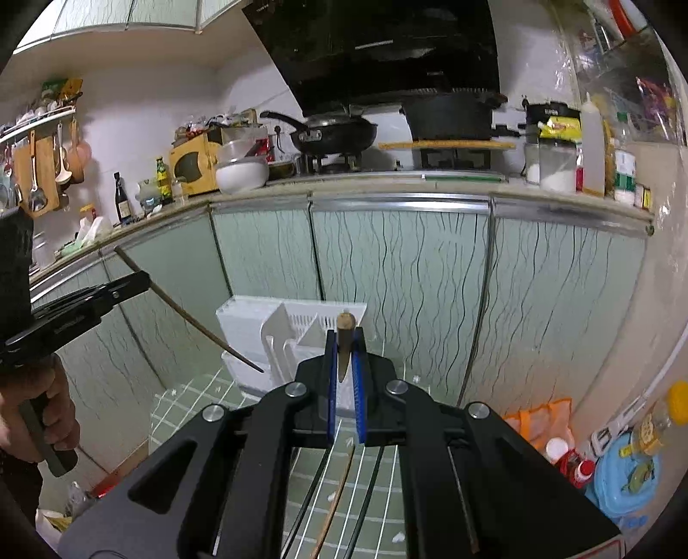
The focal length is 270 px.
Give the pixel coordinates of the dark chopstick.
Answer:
(194,320)

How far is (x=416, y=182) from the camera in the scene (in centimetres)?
52.9

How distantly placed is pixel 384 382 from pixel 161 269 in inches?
35.08

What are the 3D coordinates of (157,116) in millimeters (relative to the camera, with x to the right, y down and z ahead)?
(-999, -860, 979)

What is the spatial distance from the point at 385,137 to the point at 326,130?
0.399 meters

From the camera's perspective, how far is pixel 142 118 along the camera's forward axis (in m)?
0.901

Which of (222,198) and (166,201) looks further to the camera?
(166,201)

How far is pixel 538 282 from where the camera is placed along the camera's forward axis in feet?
1.513

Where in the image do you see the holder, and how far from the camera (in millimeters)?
(254, 327), 380 millimeters

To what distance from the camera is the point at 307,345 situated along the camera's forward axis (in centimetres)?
37.3

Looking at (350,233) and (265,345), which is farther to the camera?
(350,233)

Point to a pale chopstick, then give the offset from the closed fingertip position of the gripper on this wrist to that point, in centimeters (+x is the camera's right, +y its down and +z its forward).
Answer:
(345, 327), offset (0.1, -1.4, -1.7)

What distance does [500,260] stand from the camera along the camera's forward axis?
0.489m

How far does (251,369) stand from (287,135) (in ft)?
4.056

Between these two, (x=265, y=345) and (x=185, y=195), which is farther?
(x=185, y=195)

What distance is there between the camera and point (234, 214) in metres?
0.824

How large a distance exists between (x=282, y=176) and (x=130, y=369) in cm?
89.1

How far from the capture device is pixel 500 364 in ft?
1.911

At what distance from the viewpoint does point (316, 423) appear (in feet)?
0.229

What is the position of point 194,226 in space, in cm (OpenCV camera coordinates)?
(-52.8, -17.4, 83.3)
